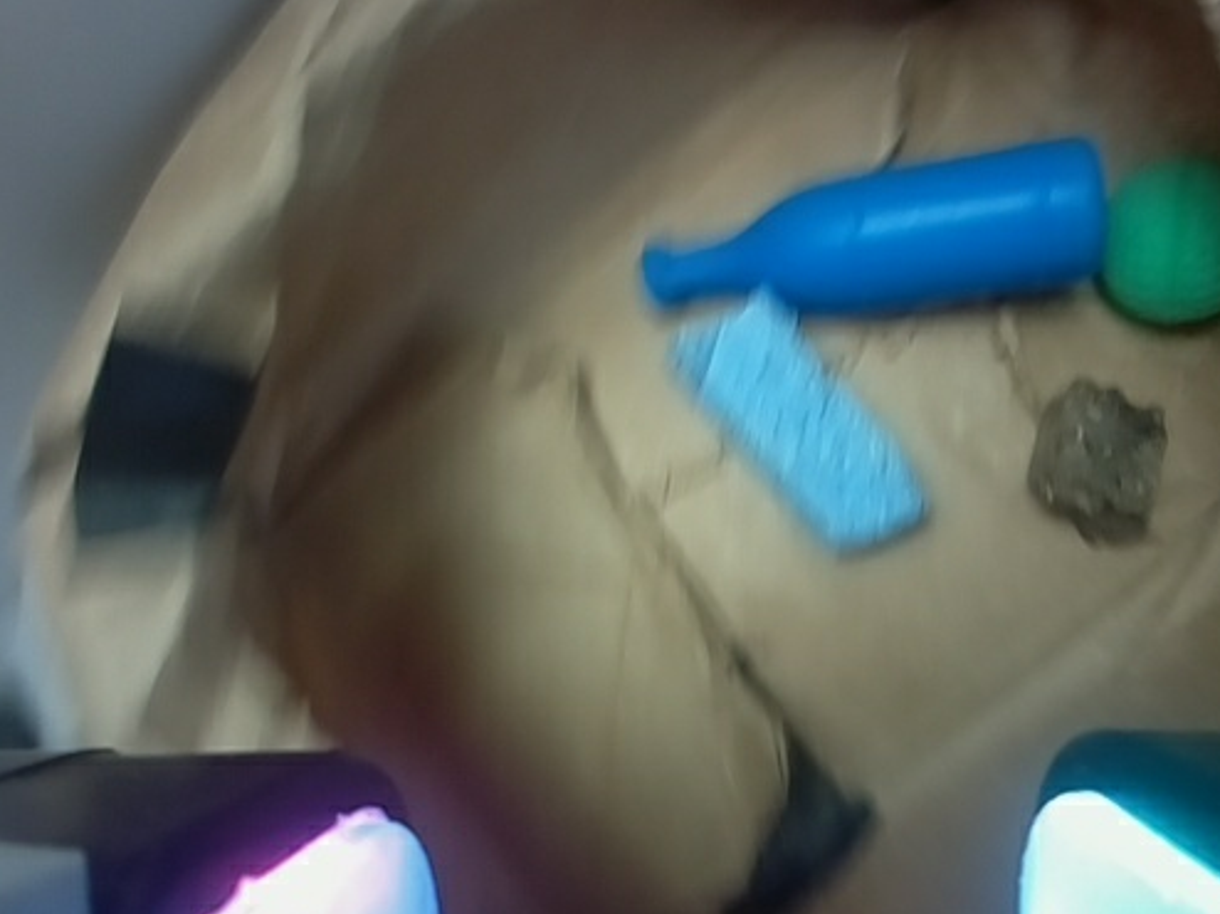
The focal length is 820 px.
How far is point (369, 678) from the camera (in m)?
0.22
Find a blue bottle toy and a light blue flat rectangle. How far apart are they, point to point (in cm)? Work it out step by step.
Blue bottle toy: at (907, 233), depth: about 18.5 cm
Light blue flat rectangle: at (798, 426), depth: about 19.3 cm
Offset in the image plane: about 5.0 cm
Depth offset = 19.3 - 18.5 = 0.8 cm
Distance = sqrt(offset in the image plane^2 + depth offset^2) = sqrt(5.0^2 + 0.8^2) = 5.1 cm
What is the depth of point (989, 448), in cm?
21.0
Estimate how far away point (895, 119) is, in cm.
21.3
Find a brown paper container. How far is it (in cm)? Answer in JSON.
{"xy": [450, 285], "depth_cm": 21.8}
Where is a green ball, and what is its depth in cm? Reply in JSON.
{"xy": [1186, 240], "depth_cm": 18.5}
